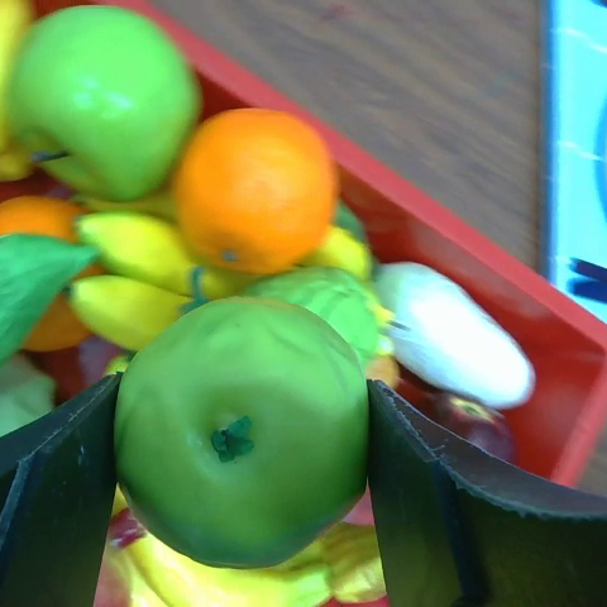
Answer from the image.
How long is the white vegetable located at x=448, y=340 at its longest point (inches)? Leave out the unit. 4.7
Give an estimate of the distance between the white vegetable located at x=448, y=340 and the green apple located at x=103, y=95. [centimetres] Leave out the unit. 21.6
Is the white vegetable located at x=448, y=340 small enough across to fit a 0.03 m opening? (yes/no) no
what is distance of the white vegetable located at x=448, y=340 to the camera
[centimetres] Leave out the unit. 28.3
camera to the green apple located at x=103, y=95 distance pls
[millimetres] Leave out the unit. 186
